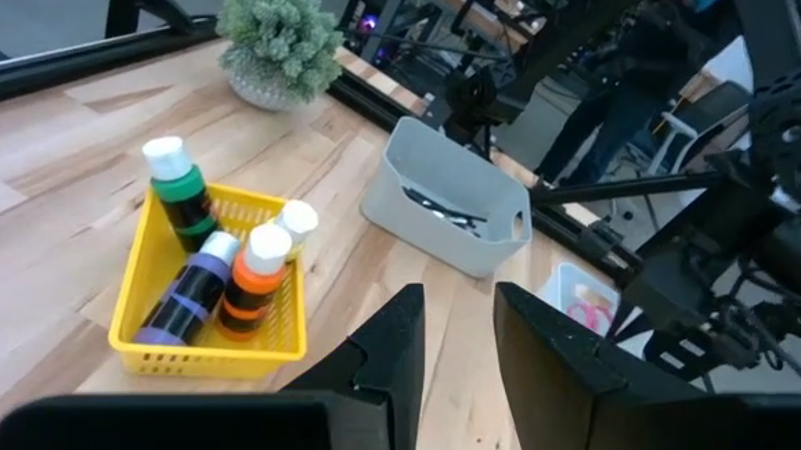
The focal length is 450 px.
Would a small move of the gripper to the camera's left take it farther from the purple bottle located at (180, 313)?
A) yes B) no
B
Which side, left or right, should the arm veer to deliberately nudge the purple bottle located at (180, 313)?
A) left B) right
A
